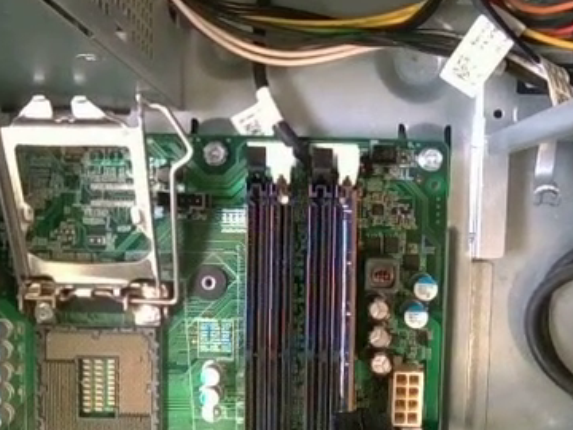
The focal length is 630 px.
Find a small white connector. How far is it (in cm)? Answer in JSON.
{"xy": [409, 394], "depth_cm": 21.1}
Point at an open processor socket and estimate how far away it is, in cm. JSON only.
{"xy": [94, 290], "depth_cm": 20.7}
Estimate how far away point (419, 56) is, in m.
0.22
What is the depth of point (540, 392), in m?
0.23
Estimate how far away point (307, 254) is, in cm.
20.8
